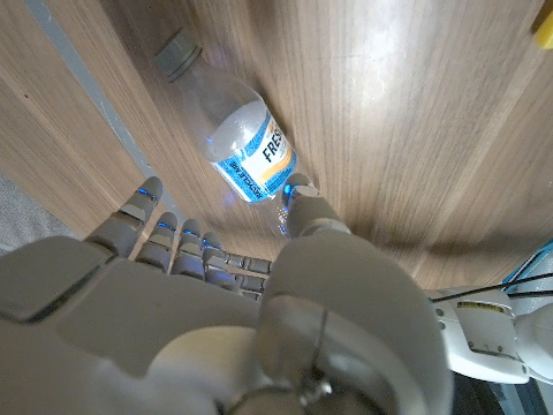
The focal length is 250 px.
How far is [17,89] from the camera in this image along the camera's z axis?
0.23 meters

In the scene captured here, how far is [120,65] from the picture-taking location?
21.1cm

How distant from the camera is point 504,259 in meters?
0.38

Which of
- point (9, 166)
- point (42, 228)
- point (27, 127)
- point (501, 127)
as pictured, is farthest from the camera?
point (42, 228)

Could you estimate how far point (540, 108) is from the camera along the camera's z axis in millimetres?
224

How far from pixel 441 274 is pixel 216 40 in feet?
1.40

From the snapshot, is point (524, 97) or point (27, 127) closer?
point (524, 97)

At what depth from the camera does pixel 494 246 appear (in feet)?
1.17

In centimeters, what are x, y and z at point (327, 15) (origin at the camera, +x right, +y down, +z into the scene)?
(3.3, -11.9, 18.2)

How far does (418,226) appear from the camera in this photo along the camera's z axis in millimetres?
341

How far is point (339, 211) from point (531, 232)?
204mm

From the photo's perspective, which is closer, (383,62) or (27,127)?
(383,62)

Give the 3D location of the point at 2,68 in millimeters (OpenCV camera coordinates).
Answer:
(-270, -128, 218)

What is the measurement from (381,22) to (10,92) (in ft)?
1.17

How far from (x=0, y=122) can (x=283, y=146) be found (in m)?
0.35

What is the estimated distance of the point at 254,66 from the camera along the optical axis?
0.21 m

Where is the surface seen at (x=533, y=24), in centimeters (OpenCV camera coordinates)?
(15.4, -10.3, 18.5)

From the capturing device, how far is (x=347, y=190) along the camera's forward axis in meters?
0.31

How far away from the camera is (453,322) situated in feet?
1.16

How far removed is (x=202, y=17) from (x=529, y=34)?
212mm

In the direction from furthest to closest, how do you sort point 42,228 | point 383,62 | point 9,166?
point 42,228
point 9,166
point 383,62

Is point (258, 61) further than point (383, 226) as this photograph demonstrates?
No

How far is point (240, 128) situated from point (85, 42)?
0.509 ft
